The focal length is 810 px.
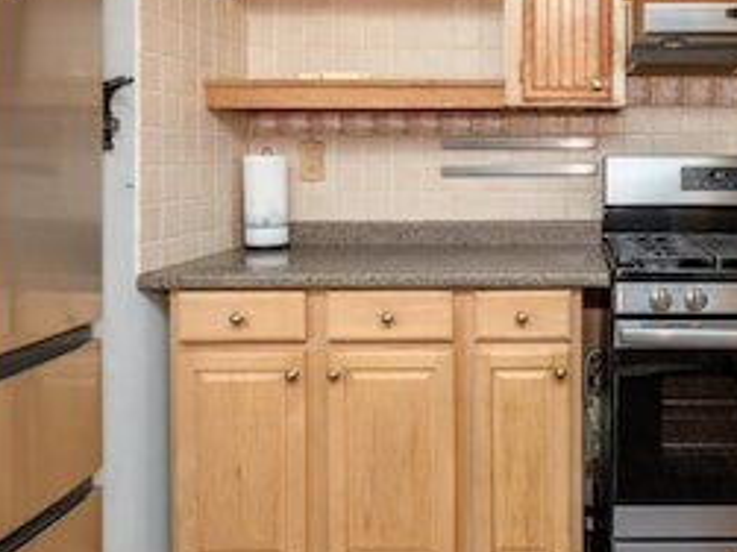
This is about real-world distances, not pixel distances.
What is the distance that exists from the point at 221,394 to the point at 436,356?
580 mm

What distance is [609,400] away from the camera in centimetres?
233

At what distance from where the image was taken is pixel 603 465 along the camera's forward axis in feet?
8.17

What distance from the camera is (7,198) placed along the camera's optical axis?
5.80 feet

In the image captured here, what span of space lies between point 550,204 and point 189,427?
126 cm

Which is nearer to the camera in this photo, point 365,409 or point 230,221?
point 365,409

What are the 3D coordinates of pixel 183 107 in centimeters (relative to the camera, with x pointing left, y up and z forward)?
(51, 50, 253)

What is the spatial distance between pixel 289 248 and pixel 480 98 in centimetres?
82

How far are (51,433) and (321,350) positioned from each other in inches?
25.4

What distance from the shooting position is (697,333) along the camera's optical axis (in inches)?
79.5

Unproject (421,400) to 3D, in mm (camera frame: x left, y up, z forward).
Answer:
(-163, -328, 2301)

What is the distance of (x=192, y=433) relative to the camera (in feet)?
8.05

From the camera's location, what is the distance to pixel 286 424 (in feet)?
7.87

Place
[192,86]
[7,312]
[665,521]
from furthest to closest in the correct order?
[192,86] → [665,521] → [7,312]

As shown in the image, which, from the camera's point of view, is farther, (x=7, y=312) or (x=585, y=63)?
(x=585, y=63)

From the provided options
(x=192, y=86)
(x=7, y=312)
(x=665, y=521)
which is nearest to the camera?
(x=7, y=312)

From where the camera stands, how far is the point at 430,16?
2753 mm

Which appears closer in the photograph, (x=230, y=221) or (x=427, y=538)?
(x=427, y=538)

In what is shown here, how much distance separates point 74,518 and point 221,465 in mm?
422

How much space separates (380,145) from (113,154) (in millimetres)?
914

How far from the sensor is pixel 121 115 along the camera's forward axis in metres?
2.27

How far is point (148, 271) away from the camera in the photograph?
2.40m

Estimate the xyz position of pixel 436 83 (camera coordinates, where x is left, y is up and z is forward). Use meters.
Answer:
(-0.22, 0.60, 2.53)
